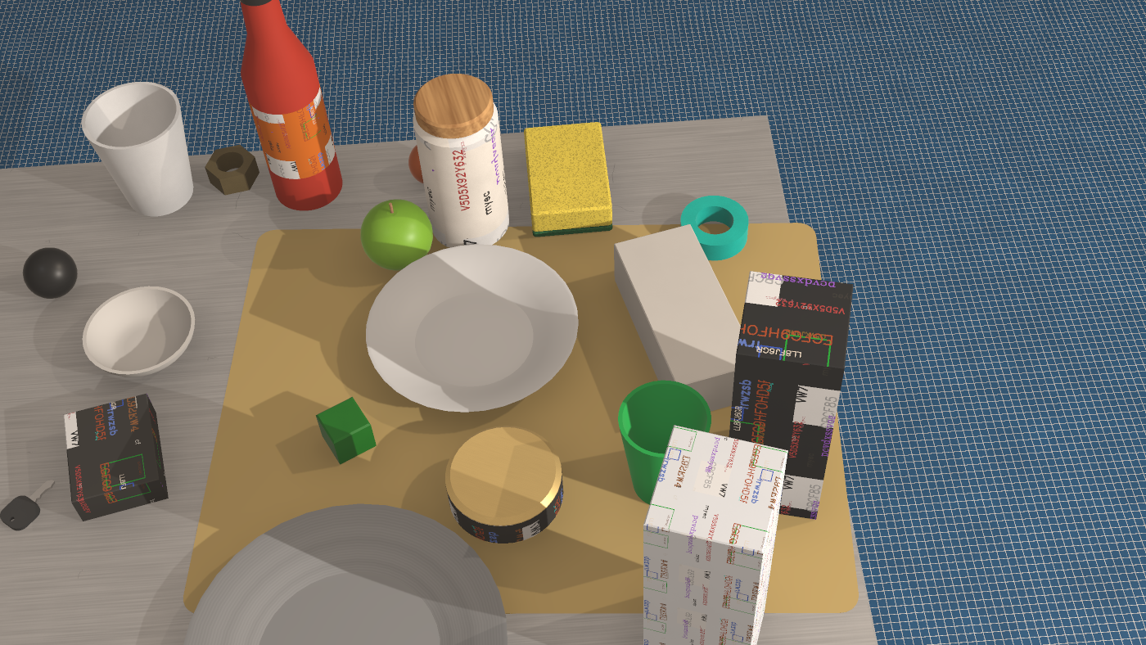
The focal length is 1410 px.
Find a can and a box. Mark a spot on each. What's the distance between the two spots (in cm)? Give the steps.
Can: pixel (504, 484), depth ≈ 101.7 cm
Box: pixel (679, 312), depth ≈ 109.4 cm
Offset across the image ≈ 18.2 cm
Depth offset = 109.4 - 101.7 = 7.7 cm
Distance = √(offset across the image² + depth offset²) = √(18.2² + 7.7²) = 19.8 cm
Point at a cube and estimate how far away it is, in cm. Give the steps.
Location: (346, 430)
Edges: (334, 406), (359, 454)
Size in the image = √((359 - 334)² + (454 - 406)²) = 54 px
Actual size ≈ 4.1 cm
Depth = focal length × actual size / size in the image = 1410 × 4.1 / 54 = 107.1 cm
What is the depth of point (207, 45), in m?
2.692
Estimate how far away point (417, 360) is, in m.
1.128
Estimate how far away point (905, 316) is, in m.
2.223
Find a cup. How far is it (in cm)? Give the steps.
Location: (151, 163)
Edges: (112, 87), (186, 202)
Size in the image = √((186 - 112)² + (202 - 87)²) = 137 px
Actual size ≈ 11.5 cm
Depth = focal length × actual size / size in the image = 1410 × 11.5 / 137 = 118.4 cm
